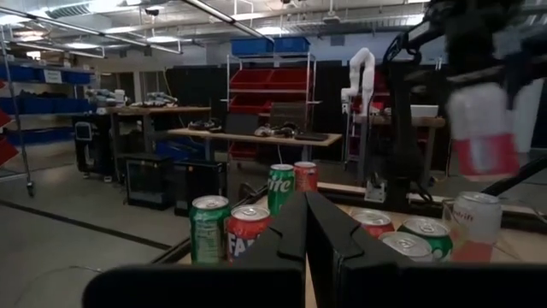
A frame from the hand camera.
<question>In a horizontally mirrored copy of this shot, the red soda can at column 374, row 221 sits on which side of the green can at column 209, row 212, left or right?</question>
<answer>Left</answer>
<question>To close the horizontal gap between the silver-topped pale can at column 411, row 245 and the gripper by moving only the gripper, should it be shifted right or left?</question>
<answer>Right</answer>
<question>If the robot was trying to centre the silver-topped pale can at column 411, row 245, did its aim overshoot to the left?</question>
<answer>Yes</answer>
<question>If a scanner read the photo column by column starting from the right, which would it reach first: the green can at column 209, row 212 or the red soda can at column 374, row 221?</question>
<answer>The red soda can</answer>
